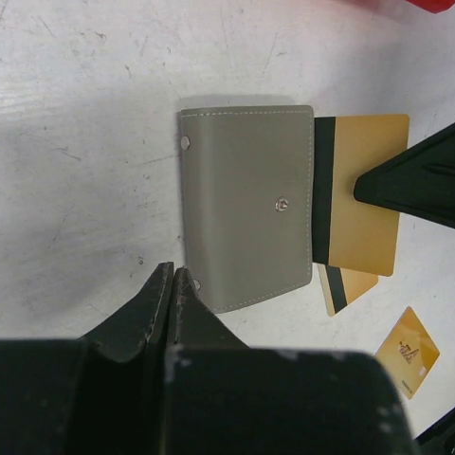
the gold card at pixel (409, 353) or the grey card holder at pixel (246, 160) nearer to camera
the grey card holder
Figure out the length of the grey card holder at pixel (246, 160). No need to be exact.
about 10 cm
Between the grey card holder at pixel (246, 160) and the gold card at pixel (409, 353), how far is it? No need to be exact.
about 26 cm
